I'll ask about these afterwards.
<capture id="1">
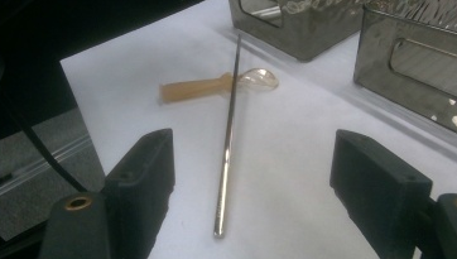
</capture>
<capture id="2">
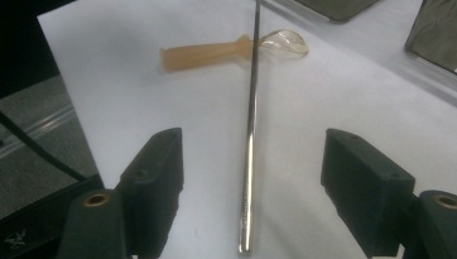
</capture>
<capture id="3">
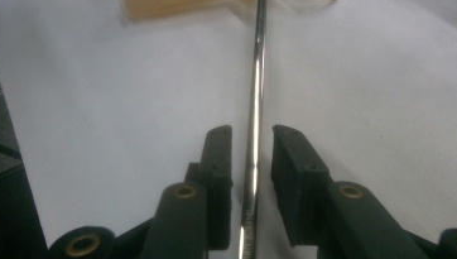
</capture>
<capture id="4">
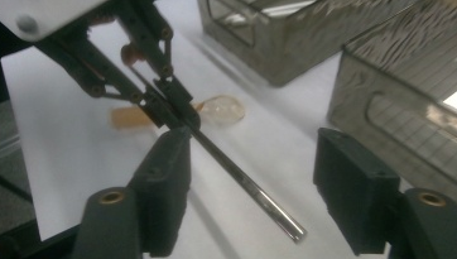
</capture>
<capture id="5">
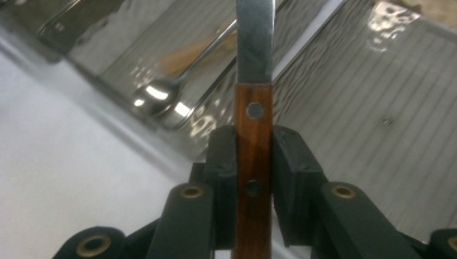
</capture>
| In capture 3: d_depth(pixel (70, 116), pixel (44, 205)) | 20 mm |
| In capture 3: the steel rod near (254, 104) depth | 133 mm |
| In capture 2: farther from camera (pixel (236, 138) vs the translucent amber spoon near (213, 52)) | the translucent amber spoon near (213, 52) |
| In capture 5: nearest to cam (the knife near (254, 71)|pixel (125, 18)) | the knife near (254, 71) |
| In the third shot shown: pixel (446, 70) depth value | 130 mm |
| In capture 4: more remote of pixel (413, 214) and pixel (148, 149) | pixel (148, 149) |
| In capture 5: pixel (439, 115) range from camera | 237 mm |
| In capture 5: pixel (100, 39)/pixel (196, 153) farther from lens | pixel (100, 39) |
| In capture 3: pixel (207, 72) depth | 145 mm |
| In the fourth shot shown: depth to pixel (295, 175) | 216 mm |
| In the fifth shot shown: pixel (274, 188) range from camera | 84 mm |
